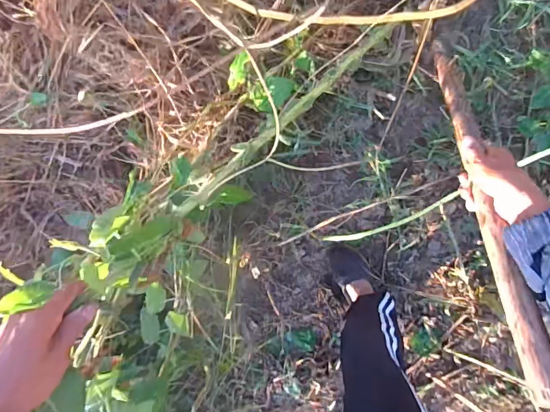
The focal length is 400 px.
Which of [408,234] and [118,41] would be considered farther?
[408,234]

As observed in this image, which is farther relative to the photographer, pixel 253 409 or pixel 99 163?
pixel 253 409

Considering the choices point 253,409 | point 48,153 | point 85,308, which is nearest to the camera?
point 85,308

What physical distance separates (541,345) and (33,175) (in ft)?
3.450

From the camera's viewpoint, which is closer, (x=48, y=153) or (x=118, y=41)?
(x=118, y=41)

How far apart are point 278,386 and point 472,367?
20.79 inches

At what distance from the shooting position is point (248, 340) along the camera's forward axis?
3.845 feet

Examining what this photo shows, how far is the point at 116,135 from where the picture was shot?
0.958 m

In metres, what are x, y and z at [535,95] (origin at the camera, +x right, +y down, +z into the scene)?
(0.647, -0.272, 0.896)

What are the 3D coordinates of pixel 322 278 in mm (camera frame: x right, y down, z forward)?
(137, 195, 1128)

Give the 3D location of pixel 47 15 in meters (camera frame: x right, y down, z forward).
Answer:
(-0.453, -0.387, 0.818)

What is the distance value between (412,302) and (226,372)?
0.547 m

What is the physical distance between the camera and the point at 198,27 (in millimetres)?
830

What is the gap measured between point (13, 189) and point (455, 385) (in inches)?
47.54

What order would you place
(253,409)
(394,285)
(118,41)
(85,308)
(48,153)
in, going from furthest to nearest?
1. (253,409)
2. (394,285)
3. (48,153)
4. (118,41)
5. (85,308)

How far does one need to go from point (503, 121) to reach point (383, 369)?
0.700 m

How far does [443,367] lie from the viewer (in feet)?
3.605

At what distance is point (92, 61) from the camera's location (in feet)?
2.645

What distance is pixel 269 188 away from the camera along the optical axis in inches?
42.75

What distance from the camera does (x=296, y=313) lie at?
1.150 meters

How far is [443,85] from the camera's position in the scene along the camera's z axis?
562 mm

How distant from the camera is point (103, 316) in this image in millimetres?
704

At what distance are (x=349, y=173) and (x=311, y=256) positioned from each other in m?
0.256
